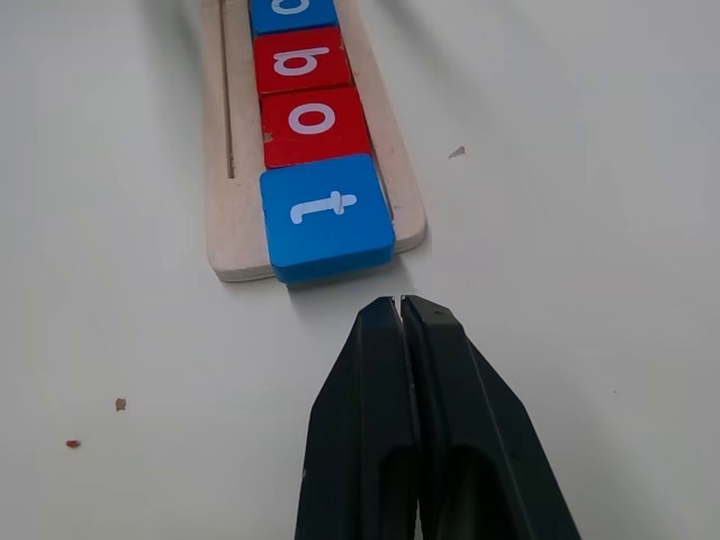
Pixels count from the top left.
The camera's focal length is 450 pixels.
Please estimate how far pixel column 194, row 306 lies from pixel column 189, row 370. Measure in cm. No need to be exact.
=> 2 cm
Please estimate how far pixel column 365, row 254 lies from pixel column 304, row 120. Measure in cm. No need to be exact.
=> 5 cm
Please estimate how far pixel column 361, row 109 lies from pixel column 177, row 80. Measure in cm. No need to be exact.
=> 8 cm
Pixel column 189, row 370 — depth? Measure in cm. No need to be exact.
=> 12 cm
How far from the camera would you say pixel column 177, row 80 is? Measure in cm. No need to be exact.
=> 17 cm
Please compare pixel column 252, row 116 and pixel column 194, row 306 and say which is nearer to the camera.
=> Pixel column 194, row 306
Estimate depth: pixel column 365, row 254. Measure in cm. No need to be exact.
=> 12 cm
